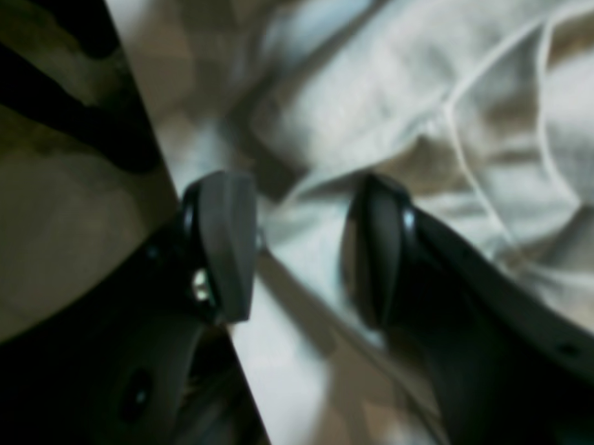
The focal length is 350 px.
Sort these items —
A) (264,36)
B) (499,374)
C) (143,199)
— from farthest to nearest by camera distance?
(143,199)
(264,36)
(499,374)

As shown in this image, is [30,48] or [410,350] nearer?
[410,350]

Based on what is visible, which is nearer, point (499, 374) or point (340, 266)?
point (499, 374)

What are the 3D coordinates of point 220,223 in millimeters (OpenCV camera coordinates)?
(-19, 0, 87)

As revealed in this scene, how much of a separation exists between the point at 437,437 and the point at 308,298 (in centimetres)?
7.0

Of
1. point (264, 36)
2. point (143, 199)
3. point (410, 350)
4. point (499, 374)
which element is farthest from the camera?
point (143, 199)

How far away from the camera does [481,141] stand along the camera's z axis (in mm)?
113

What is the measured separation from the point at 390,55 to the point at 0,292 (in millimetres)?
1431

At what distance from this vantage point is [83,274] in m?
1.082

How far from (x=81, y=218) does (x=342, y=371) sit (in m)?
1.174

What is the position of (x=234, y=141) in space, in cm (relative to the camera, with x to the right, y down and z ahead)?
(-2.5, -3.2, 14.3)

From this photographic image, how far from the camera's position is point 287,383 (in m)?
0.138

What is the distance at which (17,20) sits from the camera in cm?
114.2

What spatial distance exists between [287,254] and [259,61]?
8.0cm

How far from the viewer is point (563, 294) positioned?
0.341 feet

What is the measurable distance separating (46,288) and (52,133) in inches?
18.94

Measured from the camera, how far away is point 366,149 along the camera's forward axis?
11.4 centimetres

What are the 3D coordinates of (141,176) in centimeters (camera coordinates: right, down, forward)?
(-45.8, -13.5, 106.6)

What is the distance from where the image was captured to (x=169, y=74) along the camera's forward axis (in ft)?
0.487

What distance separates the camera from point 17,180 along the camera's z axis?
1141 millimetres

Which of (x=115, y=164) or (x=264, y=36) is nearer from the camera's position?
(x=264, y=36)

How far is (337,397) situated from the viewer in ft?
0.441

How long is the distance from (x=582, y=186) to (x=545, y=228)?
2.0cm
